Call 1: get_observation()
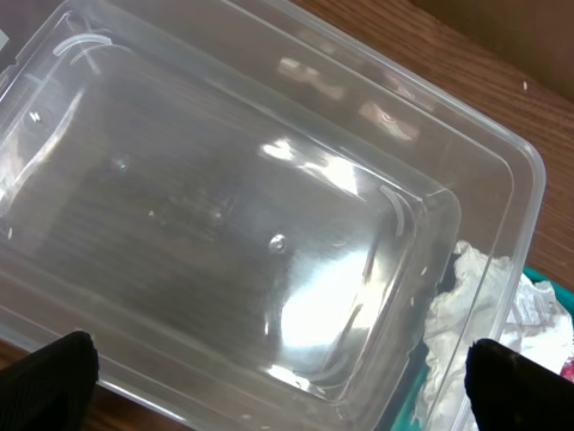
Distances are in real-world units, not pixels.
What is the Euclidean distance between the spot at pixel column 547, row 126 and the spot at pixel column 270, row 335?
Straight line: 283 millimeters.
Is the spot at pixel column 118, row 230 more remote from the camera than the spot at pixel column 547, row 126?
Nope.
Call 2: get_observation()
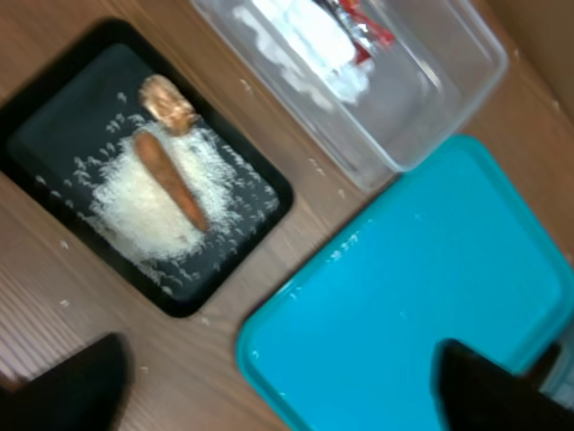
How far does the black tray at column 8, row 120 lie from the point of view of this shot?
Somewhere near 376 millimeters.
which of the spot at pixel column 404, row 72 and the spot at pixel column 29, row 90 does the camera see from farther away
The spot at pixel column 404, row 72, by depth.
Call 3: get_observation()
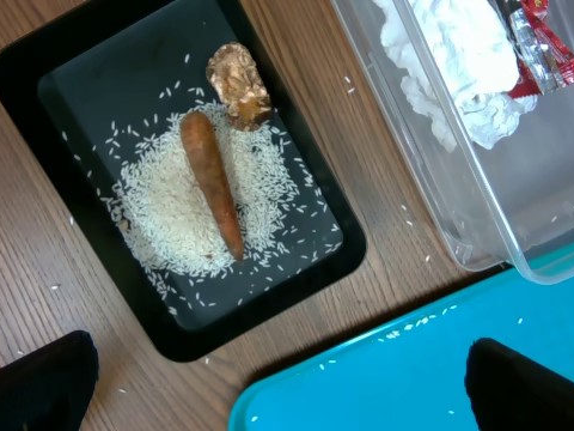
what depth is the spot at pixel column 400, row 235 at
Its depth is about 346 millimeters.
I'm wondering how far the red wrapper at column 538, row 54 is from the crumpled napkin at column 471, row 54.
Around 47 millimeters, point to point.
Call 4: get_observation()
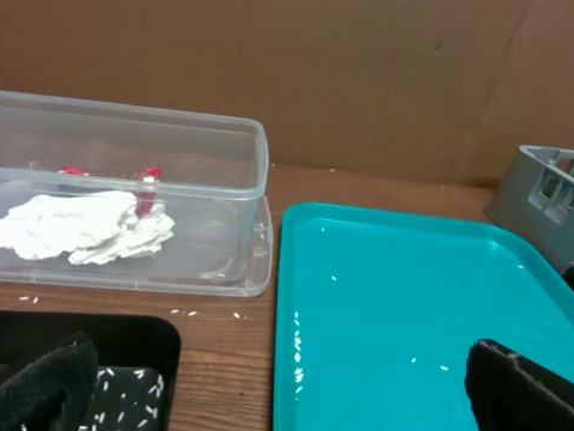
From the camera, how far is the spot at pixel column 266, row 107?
Depth: 579 millimeters.
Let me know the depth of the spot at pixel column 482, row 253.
The depth is 464 millimeters.
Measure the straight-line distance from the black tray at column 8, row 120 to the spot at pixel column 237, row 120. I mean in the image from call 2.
roughly 227 millimeters
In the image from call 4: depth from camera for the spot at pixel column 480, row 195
Looks like 623 millimeters.
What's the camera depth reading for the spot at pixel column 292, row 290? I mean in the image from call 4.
I'd estimate 357 millimeters.
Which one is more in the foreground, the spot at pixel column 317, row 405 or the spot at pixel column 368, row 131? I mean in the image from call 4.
The spot at pixel column 317, row 405 is closest.
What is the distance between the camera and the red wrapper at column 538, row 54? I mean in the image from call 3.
Somewhere near 285 millimeters.
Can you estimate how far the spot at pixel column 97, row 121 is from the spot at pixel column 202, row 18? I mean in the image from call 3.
About 120 millimeters.
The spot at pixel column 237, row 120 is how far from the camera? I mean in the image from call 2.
I'd estimate 444 millimeters.
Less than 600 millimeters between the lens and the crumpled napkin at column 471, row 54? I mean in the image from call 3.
Yep.
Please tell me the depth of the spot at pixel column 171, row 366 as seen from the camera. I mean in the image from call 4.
Approximately 260 millimeters.
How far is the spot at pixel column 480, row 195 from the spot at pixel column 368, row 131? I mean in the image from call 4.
I'd say 209 millimeters.
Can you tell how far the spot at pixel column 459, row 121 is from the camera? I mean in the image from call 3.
Maybe 235 millimeters.
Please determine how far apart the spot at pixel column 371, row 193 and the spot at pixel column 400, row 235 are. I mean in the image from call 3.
Estimated: 46 millimeters.
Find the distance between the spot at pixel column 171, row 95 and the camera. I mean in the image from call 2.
Approximately 400 millimeters.
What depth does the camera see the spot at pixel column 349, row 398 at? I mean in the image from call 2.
Somewhere near 467 millimeters.
